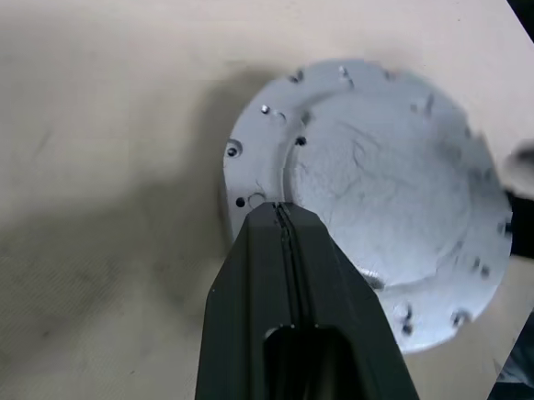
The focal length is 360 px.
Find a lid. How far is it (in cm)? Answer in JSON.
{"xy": [383, 193], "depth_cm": 11.3}
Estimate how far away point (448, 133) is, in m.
0.13
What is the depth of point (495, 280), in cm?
11.5
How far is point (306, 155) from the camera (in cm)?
11.2
